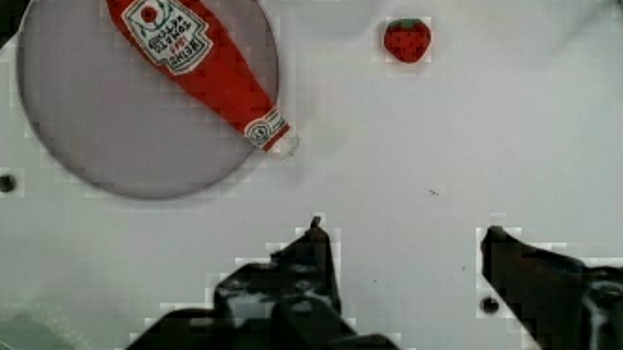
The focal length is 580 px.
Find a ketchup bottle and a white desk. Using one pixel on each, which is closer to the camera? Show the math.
Ketchup bottle: at (194, 55), depth ≈ 48.2 cm
White desk: at (452, 143), depth ≈ 55.6 cm
Comparison: 48.2 < 55.6
Closer to the camera: ketchup bottle
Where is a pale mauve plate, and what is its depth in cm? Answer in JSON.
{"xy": [93, 128], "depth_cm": 53.1}
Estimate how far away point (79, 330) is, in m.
0.545
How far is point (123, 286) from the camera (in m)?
0.548
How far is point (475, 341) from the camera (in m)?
0.544
